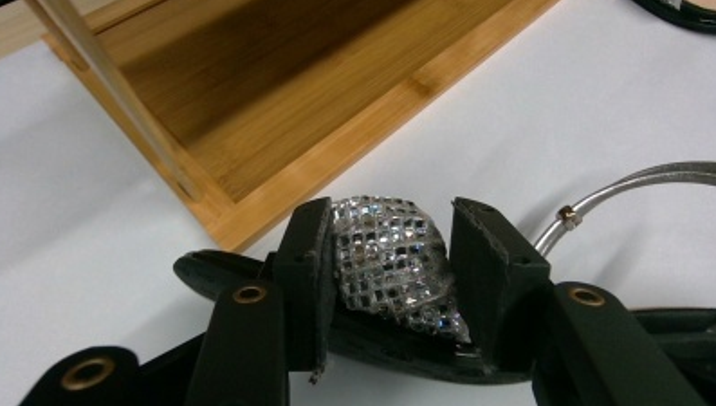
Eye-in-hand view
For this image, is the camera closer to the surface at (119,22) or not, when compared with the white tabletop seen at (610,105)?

No

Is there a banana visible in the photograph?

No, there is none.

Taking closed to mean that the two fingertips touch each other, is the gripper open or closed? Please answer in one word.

Open

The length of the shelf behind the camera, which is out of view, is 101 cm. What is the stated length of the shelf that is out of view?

101 cm

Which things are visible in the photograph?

A black gripper, a dark curved item with a sparkling silver decoration, a wooden tray-like object, a silver band or cord, and part of a dark rounded object are visible on a white surface.

